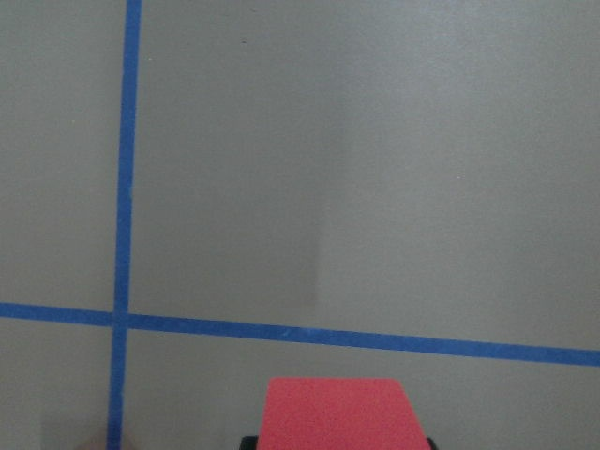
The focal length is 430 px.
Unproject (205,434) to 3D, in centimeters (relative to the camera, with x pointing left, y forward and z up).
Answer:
(6.2, 28.3, -13.8)

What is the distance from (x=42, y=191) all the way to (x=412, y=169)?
24.3cm

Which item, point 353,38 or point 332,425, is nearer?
point 332,425

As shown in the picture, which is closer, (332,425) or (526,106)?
(332,425)

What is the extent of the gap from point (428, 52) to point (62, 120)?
242 millimetres

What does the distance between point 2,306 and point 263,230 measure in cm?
18.4

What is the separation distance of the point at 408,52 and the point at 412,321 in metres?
0.170

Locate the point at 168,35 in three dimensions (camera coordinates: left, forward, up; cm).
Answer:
(8.6, 28.2, 12.3)

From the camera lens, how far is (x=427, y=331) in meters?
0.275

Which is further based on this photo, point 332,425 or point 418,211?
point 418,211

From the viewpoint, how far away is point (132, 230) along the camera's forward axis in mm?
284

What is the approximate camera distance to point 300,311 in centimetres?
27.9

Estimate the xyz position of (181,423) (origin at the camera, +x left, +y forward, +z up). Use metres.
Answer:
(0.078, 0.283, -0.131)

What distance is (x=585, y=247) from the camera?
270 mm

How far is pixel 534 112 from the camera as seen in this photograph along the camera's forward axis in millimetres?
270

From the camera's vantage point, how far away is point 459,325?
0.274 metres

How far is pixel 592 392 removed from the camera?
27.0 centimetres

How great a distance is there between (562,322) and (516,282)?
3.8cm

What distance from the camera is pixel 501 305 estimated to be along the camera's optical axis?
0.272 meters

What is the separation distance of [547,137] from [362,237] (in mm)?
131

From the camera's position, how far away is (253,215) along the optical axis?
280 millimetres
